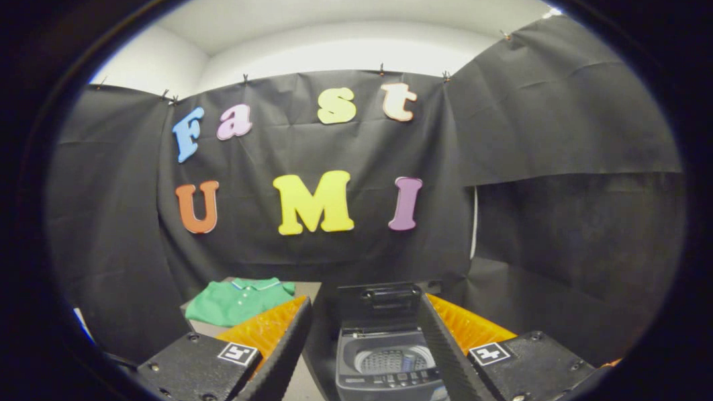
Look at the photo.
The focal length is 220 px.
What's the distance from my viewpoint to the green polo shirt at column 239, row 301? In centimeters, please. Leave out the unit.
48.2
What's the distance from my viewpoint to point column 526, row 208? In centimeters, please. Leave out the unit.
66.0
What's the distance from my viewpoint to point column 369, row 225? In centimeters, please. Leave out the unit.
102.6
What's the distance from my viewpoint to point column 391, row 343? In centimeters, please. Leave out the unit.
59.5
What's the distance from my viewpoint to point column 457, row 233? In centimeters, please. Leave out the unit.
100.2
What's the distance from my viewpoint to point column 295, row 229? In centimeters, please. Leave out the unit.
97.7
